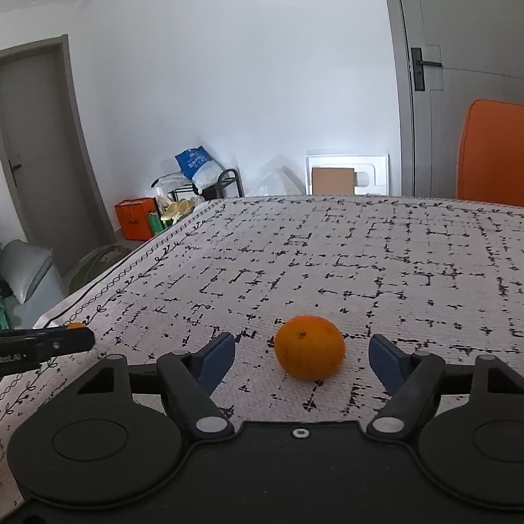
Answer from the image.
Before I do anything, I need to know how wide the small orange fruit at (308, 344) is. 4.2 cm.
